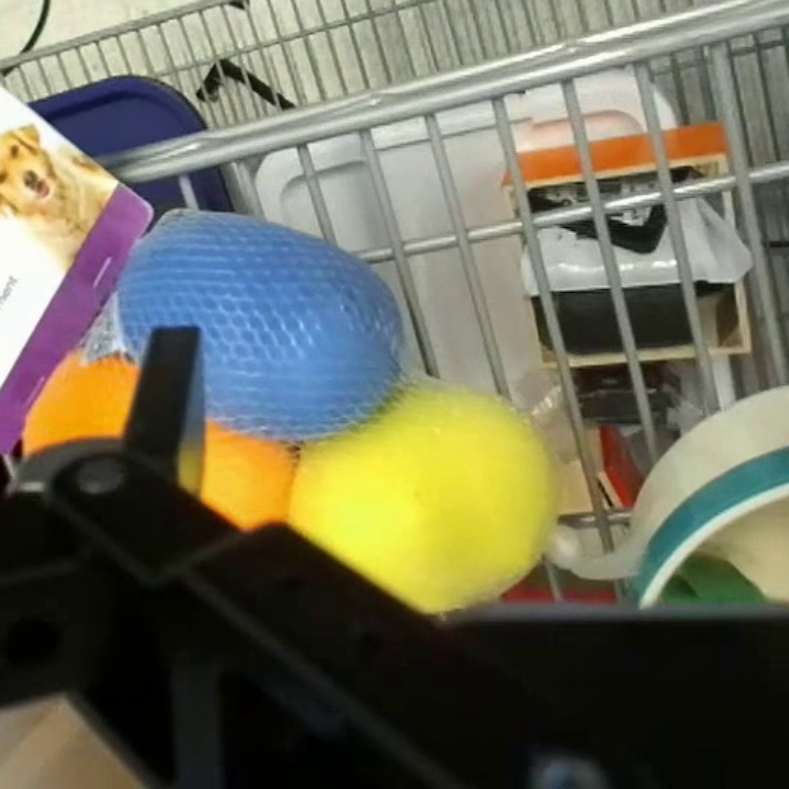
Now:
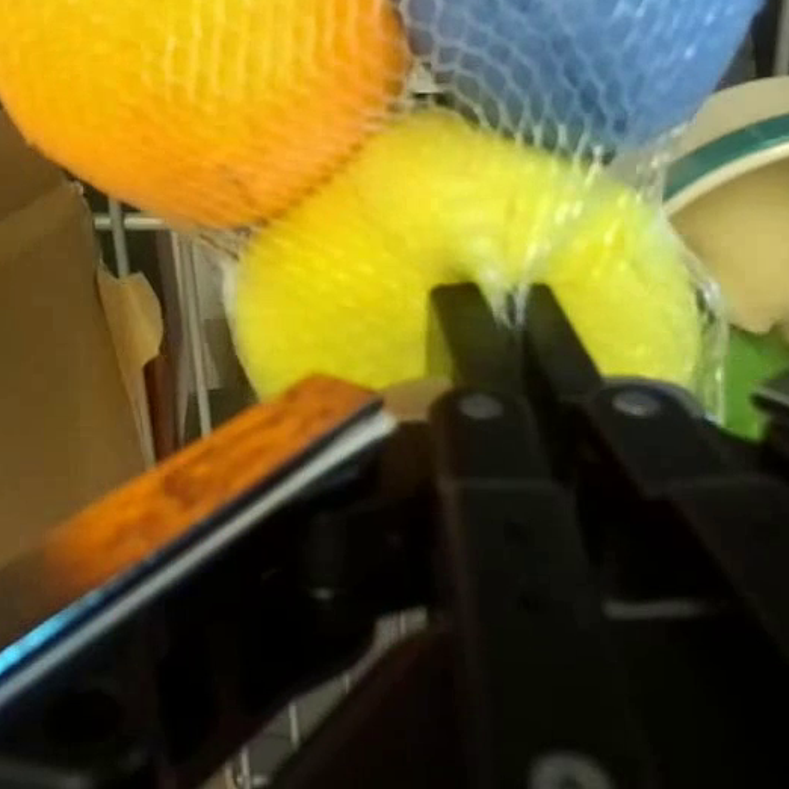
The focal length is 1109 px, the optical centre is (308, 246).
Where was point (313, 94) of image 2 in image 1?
hidden
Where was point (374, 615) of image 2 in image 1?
on the gripper
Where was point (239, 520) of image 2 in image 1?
on the gripper
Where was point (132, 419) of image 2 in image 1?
hidden
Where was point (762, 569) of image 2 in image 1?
on the gripper
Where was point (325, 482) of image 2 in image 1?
on the gripper
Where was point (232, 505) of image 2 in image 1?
on the gripper
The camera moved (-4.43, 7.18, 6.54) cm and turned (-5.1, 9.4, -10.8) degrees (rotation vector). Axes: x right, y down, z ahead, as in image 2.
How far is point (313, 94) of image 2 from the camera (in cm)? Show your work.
Same point in image 1: hidden, so can't triangulate
Depth: about 16.2 cm
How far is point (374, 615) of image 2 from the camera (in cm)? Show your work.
Same point in image 1: it moves with the camera, so can't triangulate
Depth: about 12.3 cm
